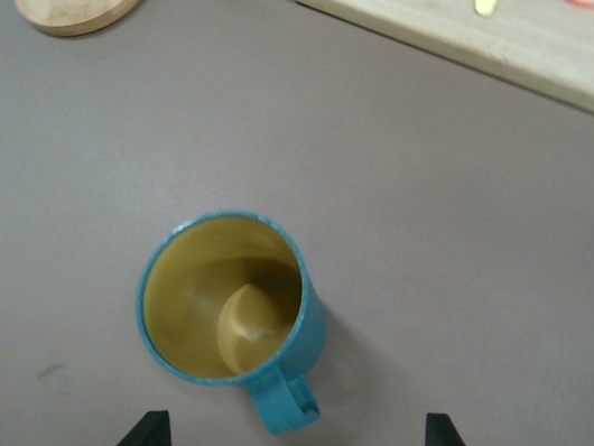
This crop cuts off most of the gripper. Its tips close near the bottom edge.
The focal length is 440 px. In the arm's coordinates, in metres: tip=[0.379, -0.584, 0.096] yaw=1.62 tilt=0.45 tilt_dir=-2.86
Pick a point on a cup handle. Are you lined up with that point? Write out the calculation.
Cup handle: at (285, 403)
Where the gripper would land: (329, 435)
Error right in the picture ≈ -0.010 m
Error up in the picture ≈ 0.015 m
Picture right, in the arm's axes = (cos(yaw), sin(yaw)) = (cos(1.62), sin(1.62)) = (-0.049, 0.999)
Picture up, in the arm's axes = (-sin(yaw), cos(yaw)) = (-0.999, -0.049)
Move = error right × picture right + error up × picture up = -0.010 × (-0.049, 0.999) + 0.015 × (-0.999, -0.049) = (-0.014, -0.011) m
New position = tip + move = (0.379, -0.584) + (-0.014, -0.011) = (0.365, -0.595) m
Distance to move = √((-0.014)² + (-0.011)²) = 0.018 m
Lined up (within 0.02 m)? 0.018 < 0.02, so yes
